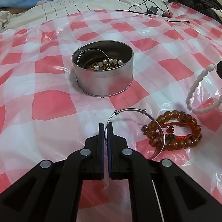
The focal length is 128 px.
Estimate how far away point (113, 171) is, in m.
0.066
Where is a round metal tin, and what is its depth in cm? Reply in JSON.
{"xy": [102, 75], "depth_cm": 16.9}
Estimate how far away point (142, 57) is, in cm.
24.5
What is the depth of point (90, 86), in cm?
18.7
